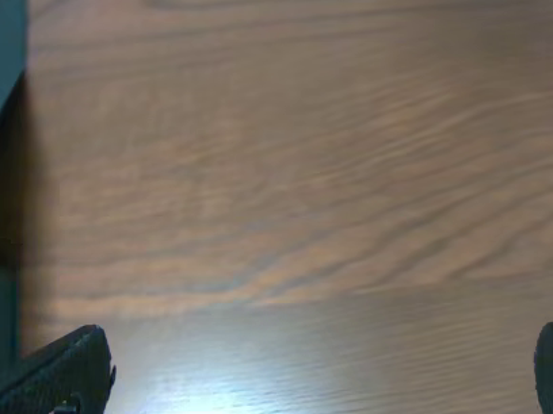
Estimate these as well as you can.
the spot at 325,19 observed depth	33 centimeters.
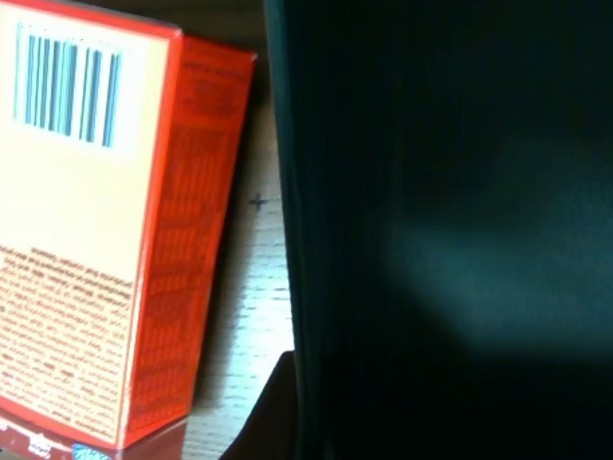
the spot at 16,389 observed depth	13 centimeters.
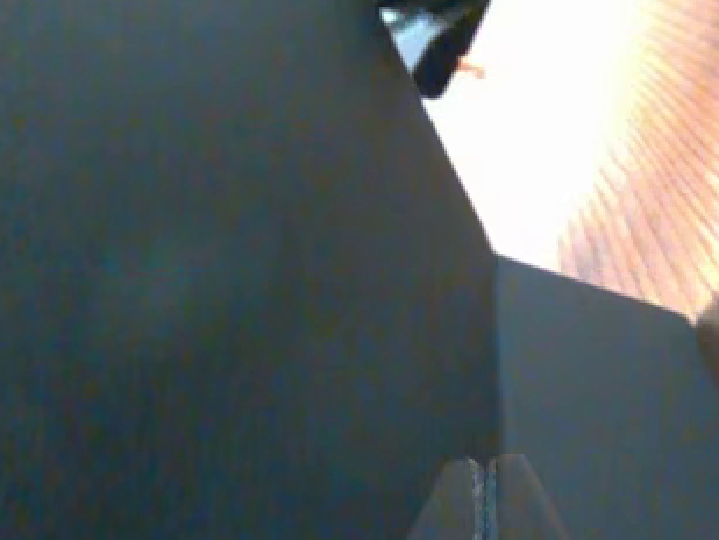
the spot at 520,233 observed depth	56 centimeters.
